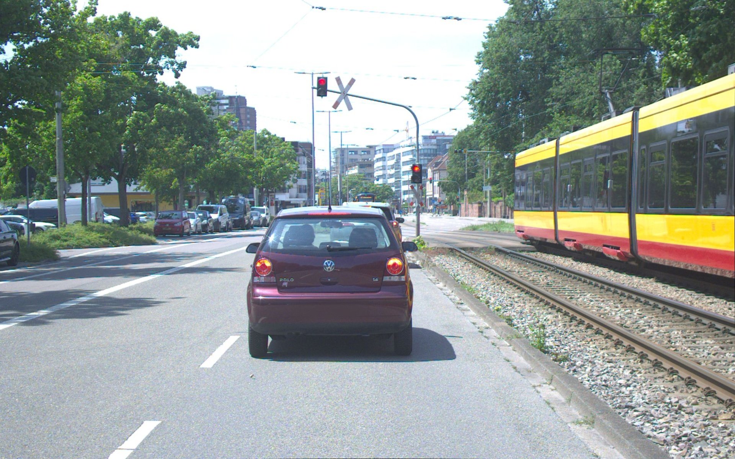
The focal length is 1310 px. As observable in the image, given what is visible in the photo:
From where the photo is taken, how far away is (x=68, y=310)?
61.1 ft

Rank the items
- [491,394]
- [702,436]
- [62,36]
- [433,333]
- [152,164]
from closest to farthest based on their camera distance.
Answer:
[702,436]
[491,394]
[433,333]
[62,36]
[152,164]

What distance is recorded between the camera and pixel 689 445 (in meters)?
8.11

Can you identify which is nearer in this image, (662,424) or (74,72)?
(662,424)

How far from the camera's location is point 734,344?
48.2ft

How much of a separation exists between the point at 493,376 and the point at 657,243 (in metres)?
14.6

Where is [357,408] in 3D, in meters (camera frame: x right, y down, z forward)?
(-0.06, 1.33, 9.55)

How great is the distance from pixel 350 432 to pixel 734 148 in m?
13.2

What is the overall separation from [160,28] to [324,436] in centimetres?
6408

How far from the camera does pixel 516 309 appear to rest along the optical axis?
18.6m

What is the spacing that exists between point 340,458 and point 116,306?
12.0 m

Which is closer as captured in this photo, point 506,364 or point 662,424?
point 662,424

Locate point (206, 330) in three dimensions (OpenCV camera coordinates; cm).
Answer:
(-188, 125, 1552)

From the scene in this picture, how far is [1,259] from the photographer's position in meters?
35.0

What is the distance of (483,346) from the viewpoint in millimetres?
13778

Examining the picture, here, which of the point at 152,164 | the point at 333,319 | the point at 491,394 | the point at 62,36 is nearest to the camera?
the point at 491,394

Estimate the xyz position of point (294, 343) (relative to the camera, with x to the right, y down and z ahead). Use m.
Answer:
(-0.69, 1.16, 12.86)

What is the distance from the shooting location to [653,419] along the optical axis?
8.98 metres

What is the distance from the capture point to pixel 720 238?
2042 centimetres

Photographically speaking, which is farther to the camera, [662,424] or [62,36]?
[62,36]

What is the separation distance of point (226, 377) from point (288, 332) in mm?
1020

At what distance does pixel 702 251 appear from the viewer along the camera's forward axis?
21611 millimetres

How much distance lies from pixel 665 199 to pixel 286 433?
1702 cm
